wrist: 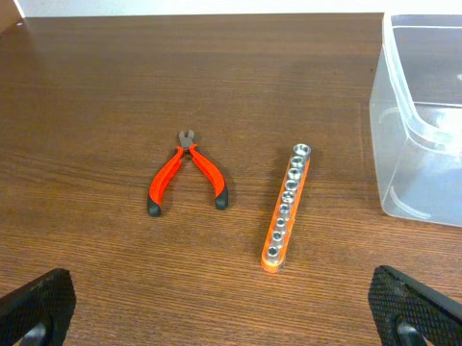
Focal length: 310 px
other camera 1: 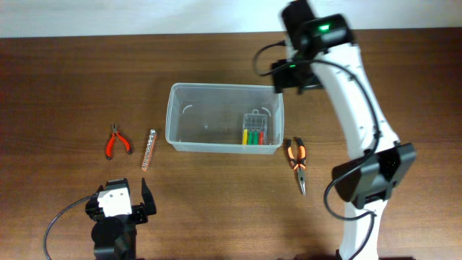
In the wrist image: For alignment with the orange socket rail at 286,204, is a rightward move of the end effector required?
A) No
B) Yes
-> B
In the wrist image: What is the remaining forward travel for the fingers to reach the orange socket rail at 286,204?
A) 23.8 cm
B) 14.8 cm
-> B
